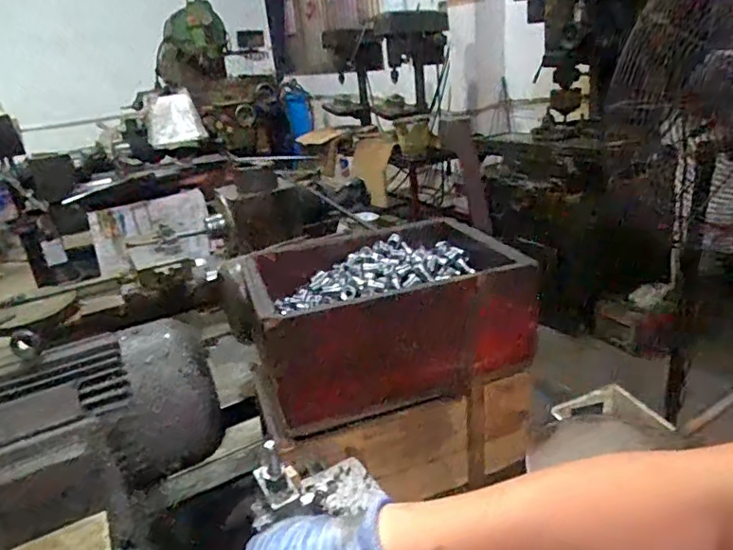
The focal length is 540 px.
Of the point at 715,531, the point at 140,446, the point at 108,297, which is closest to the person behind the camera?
the point at 715,531

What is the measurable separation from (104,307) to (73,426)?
2.515ft

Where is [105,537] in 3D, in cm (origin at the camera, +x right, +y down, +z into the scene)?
(-17.8, 17.9, 37.1)

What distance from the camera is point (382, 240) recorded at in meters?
0.836

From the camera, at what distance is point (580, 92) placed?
7.802 ft

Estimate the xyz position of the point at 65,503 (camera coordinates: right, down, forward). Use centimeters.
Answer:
(-29.7, 22.5, 53.6)

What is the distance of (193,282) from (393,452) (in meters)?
0.686

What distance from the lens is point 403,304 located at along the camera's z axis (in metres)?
0.699

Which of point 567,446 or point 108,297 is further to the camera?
point 108,297

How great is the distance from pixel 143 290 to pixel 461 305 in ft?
2.594

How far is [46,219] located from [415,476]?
2.479 meters

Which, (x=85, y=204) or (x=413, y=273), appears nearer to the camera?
(x=413, y=273)

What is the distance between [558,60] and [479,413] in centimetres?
202.4

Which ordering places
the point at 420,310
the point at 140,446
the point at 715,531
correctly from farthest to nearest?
the point at 420,310
the point at 140,446
the point at 715,531

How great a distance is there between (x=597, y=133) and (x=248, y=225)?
6.321 feet

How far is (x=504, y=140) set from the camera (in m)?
2.797

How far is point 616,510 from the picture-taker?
0.323m

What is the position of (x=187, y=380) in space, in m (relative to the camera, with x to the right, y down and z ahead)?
(-0.215, 0.126, 0.651)

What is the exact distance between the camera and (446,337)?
0.716 metres

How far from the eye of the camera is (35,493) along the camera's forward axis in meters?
0.521

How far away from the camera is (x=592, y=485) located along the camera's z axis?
33.5cm

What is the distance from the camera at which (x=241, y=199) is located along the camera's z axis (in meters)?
1.324

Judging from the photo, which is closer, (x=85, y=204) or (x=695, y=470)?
(x=695, y=470)
